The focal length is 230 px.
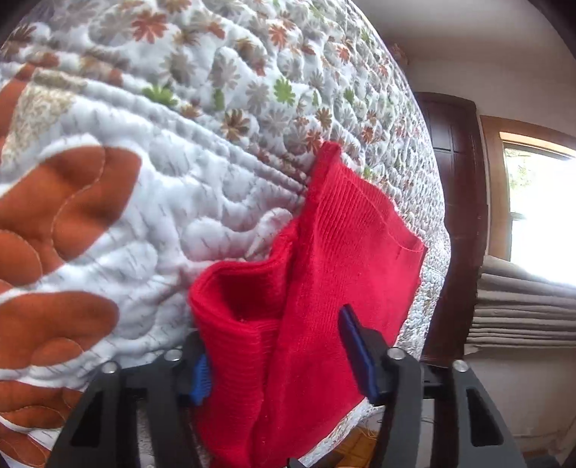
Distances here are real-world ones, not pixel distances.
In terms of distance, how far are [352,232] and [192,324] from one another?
0.370ft

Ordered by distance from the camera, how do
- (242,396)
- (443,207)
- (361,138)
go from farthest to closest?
(443,207)
(361,138)
(242,396)

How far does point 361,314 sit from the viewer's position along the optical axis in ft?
0.63

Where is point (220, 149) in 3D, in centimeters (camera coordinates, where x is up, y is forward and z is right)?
(3.3, 8.2, -2.6)

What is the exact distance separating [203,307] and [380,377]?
68 mm

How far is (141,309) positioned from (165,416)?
0.04 m

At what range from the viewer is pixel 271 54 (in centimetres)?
8.1

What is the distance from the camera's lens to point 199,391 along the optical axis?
0.196ft

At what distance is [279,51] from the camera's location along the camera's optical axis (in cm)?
8.3

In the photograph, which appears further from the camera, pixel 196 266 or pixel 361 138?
pixel 361 138

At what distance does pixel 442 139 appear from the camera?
46.29 inches

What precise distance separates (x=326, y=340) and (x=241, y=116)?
14.5 cm

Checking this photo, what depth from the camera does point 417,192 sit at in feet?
0.88

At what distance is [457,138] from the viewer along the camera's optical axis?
113.4cm

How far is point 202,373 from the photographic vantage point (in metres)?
0.07

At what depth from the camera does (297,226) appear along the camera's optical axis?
116mm

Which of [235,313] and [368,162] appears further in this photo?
[368,162]

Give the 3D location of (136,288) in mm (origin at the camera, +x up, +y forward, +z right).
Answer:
(-17, 63, -50)

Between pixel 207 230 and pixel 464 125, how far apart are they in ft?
5.85

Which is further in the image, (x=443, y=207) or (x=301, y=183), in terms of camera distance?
(x=443, y=207)

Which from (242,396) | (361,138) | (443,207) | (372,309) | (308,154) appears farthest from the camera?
(443,207)

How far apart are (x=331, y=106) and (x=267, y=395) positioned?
16.3 cm

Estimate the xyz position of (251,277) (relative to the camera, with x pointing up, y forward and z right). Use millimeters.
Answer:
(-18, 93, -15)
